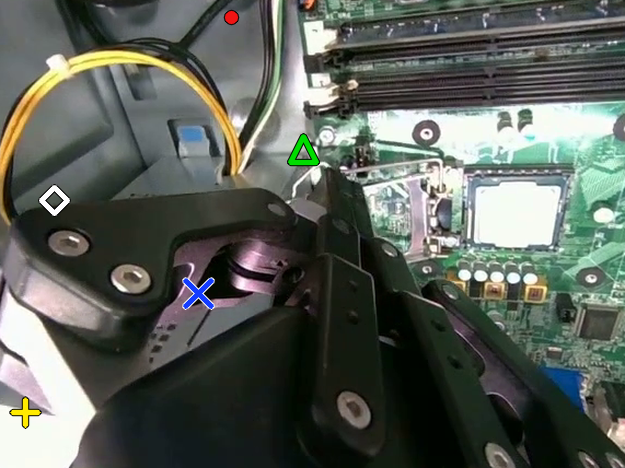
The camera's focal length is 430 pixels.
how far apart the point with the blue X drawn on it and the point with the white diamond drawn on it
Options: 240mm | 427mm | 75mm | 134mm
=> 134mm
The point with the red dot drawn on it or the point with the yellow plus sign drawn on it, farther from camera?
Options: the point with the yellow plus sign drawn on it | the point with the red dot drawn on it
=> the point with the red dot drawn on it
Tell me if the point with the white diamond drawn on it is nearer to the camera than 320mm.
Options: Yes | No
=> Yes
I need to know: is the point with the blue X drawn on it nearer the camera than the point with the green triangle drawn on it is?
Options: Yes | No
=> Yes
